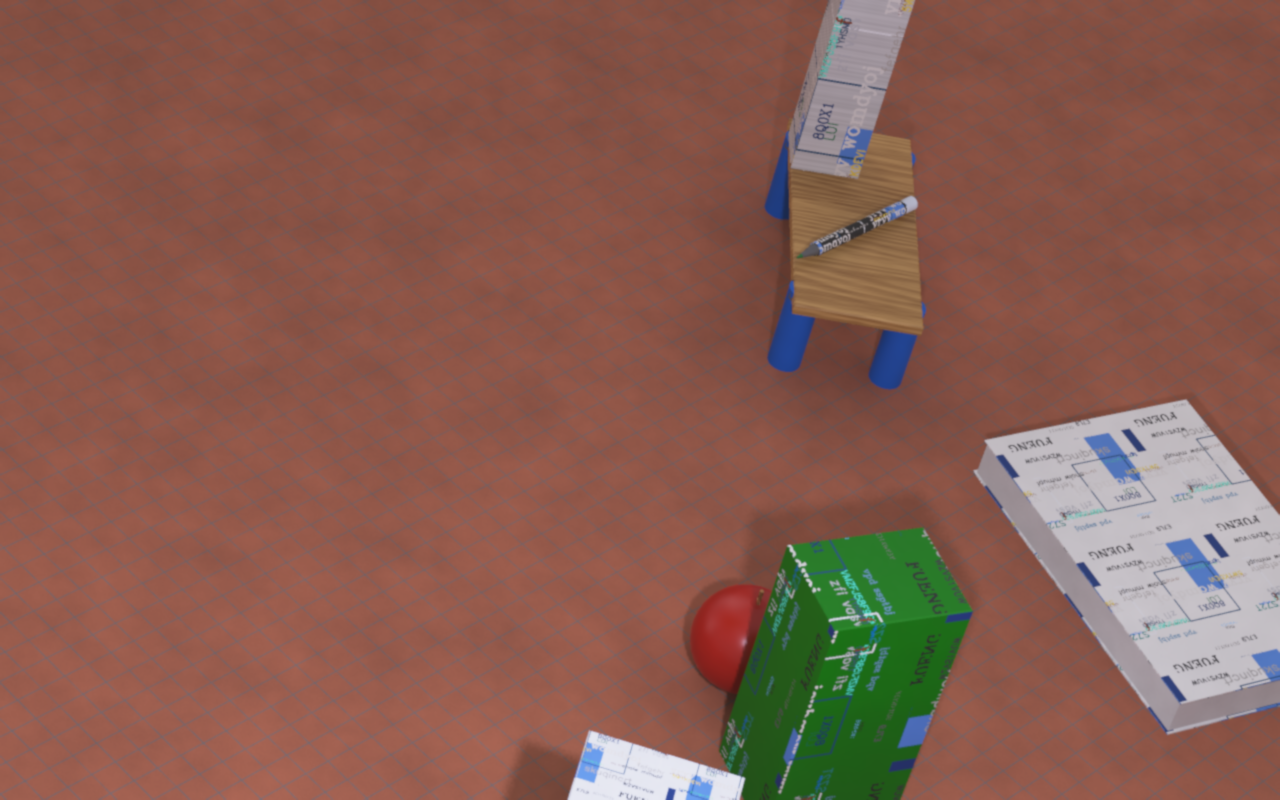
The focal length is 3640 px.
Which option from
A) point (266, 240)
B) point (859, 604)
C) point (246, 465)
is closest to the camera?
point (859, 604)

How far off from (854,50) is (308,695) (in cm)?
57.1

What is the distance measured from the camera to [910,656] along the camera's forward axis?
192.6 centimetres

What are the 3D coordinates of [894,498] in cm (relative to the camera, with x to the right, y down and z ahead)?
(15.6, 6.0, 222.3)

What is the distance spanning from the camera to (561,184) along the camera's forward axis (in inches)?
93.81

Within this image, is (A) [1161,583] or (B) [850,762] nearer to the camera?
(B) [850,762]

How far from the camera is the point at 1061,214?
2474mm

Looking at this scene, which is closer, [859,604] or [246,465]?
[859,604]

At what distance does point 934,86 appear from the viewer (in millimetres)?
2555

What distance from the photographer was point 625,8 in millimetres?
2546

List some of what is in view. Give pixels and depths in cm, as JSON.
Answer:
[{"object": "pen", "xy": [860, 227], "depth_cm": 230.1}]

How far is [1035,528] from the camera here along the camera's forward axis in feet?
7.244

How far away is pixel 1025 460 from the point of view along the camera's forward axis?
223.3 centimetres

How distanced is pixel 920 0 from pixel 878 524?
0.566 metres

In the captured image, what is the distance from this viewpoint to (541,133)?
241.9 cm

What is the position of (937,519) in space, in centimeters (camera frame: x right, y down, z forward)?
(18.1, 7.3, 221.7)

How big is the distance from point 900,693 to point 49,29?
0.797m

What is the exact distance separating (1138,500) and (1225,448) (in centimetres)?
8.9
